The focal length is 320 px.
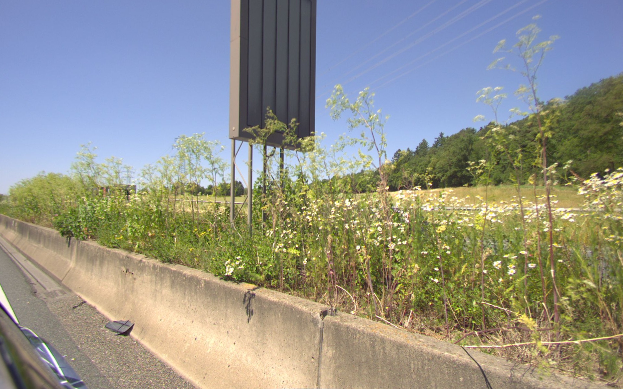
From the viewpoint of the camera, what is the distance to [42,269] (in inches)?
273

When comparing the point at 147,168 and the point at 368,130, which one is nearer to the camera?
the point at 368,130

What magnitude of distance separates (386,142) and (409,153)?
282 millimetres

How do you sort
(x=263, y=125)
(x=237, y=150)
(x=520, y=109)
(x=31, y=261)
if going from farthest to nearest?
(x=31, y=261) → (x=237, y=150) → (x=263, y=125) → (x=520, y=109)

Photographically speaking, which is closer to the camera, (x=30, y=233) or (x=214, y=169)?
(x=214, y=169)

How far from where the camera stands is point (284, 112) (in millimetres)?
3693

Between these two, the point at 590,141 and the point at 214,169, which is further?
the point at 590,141

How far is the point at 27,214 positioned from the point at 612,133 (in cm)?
6246

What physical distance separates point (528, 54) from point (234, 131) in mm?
2657

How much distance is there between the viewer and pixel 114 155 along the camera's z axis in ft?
21.8

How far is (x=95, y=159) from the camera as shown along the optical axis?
639 cm

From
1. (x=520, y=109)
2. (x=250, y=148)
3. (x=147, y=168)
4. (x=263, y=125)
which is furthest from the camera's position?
(x=147, y=168)

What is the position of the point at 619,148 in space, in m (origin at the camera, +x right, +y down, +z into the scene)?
(42.79, -5.97, 44.27)

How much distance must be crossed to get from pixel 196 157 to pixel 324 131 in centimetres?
247

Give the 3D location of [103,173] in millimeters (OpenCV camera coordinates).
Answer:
(-4190, -400, 6666)

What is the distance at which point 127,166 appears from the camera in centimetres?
659

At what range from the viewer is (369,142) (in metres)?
2.95

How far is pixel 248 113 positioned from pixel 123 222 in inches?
121

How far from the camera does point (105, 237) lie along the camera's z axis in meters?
4.76

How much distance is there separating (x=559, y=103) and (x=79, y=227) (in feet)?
22.9

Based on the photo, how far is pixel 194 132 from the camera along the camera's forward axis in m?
4.76

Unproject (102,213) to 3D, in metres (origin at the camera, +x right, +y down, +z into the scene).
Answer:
(-3.65, 0.36, 5.79)

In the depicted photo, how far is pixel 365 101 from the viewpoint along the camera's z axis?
2.80 metres
